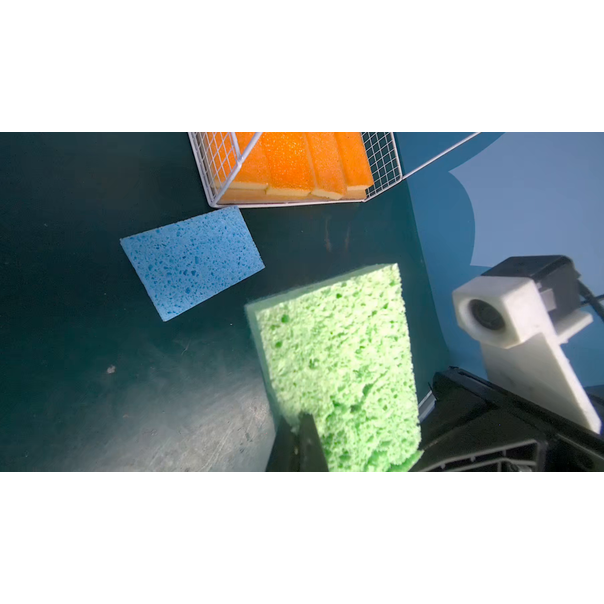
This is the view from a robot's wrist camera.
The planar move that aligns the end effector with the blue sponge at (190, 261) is 10.0 centimeters left and 1.2 centimeters up.
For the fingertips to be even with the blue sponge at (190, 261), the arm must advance 14.6 centimeters.
